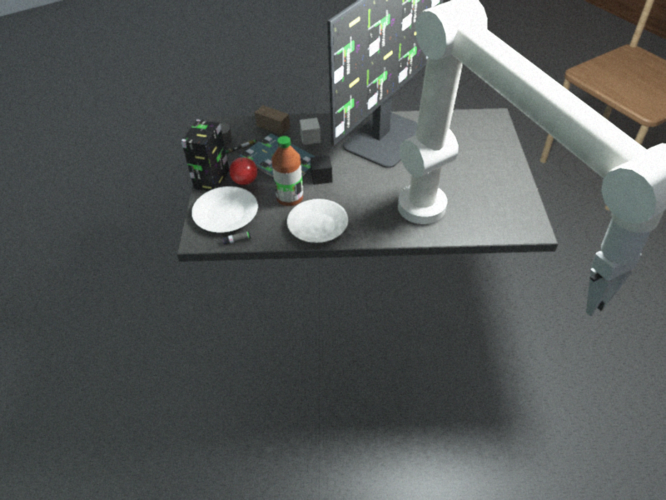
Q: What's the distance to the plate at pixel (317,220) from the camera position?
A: Around 1.45 m
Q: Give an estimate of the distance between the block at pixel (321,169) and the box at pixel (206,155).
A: Around 0.29 m
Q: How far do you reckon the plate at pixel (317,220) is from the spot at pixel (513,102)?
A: Around 0.59 m
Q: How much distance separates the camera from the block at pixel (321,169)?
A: Around 1.51 m
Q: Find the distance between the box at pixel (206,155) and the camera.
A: Around 1.44 m
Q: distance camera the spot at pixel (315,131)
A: Around 1.63 m
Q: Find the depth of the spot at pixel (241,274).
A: Around 2.30 m
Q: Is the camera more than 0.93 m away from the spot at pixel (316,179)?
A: Yes
